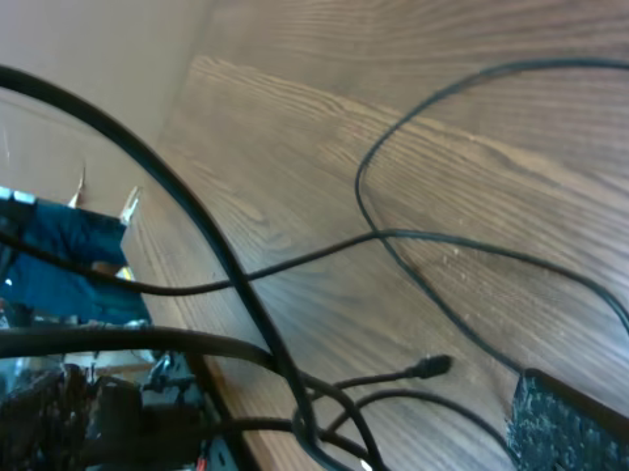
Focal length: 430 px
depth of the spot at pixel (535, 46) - 0.306 m.
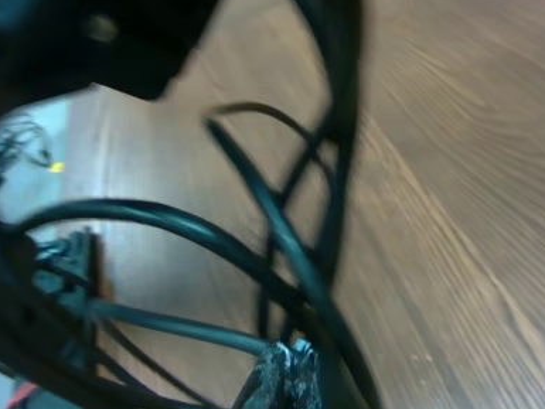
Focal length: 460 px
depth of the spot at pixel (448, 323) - 0.365 m.
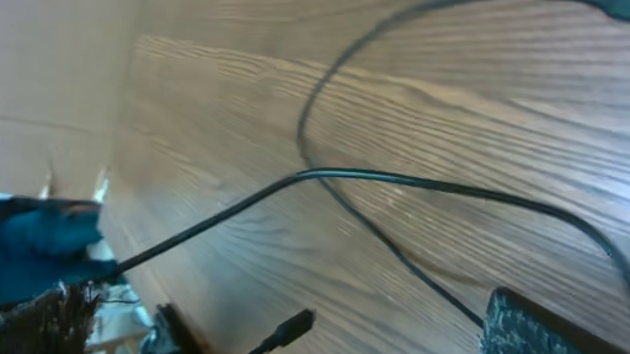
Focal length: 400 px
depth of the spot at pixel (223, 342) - 0.461 m.
